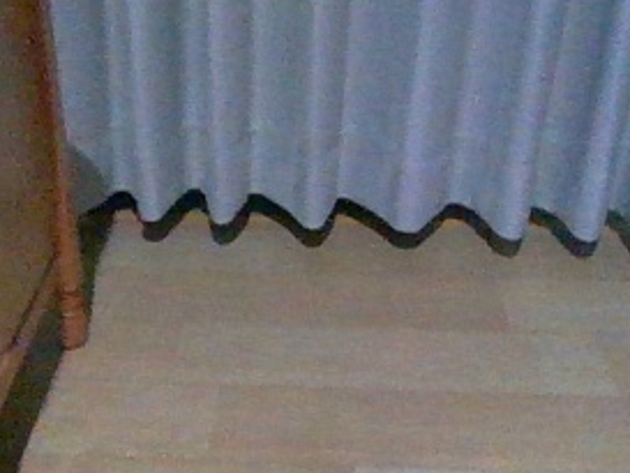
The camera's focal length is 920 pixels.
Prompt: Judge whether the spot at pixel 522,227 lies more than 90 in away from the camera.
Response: no

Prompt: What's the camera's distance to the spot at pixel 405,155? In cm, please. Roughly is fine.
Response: ~118 cm

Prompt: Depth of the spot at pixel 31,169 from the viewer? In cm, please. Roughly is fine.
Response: ~84 cm

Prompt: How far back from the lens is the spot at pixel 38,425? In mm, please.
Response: ~935 mm

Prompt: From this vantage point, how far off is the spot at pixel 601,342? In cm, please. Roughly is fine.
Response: ~110 cm

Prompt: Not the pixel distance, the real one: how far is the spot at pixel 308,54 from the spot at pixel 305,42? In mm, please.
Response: ~14 mm

